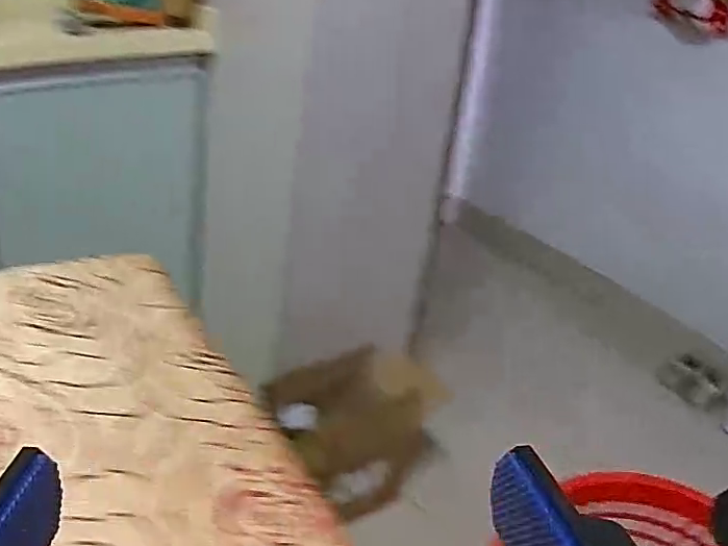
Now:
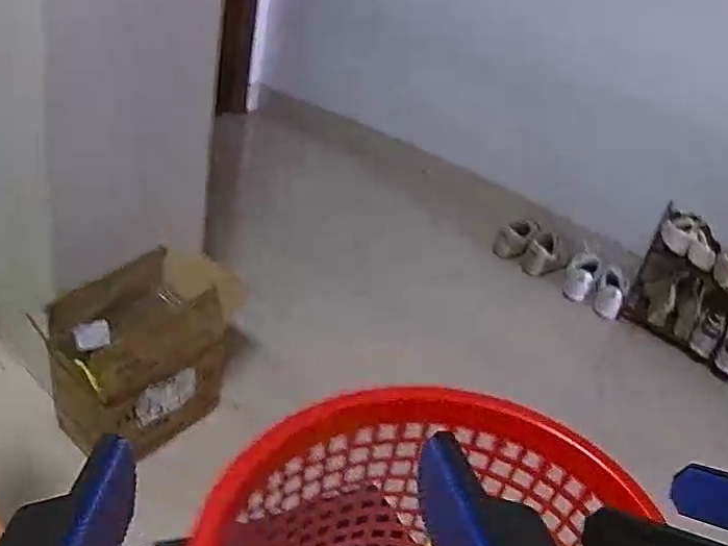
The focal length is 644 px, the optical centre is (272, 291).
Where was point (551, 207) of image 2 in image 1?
[718, 342]
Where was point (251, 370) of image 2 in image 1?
[432, 472]
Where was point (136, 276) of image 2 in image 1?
[346, 369]
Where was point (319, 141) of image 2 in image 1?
[507, 259]
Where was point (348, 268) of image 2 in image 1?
[528, 385]
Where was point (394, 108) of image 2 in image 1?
[581, 234]
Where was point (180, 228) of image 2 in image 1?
[389, 330]
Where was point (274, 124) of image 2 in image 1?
[468, 240]
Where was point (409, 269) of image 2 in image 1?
[584, 392]
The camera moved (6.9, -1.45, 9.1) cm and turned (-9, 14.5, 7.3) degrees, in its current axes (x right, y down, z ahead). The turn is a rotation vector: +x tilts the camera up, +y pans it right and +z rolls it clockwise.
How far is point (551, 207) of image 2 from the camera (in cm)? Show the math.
Same point in image 1: (718, 342)
Lens distortion: too large to triangulate
Estimated depth ≈ 179.5 cm
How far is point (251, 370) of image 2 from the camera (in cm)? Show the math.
Same point in image 1: (432, 472)
Lens distortion: too large to triangulate
Estimated depth ≈ 124.1 cm
